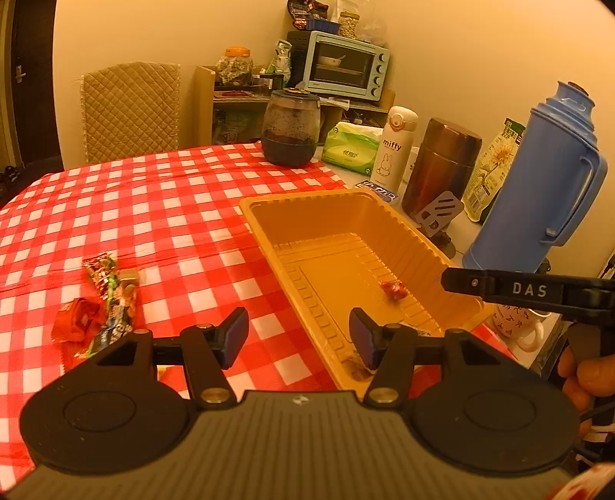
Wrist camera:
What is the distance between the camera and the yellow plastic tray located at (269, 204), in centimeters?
approximately 37.1 centimeters
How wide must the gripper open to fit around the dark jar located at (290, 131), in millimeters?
approximately 124 millimeters
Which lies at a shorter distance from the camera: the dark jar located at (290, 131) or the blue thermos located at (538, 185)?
the blue thermos
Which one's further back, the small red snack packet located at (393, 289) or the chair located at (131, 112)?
the chair
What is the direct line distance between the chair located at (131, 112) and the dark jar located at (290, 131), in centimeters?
approximately 81.4 centimeters
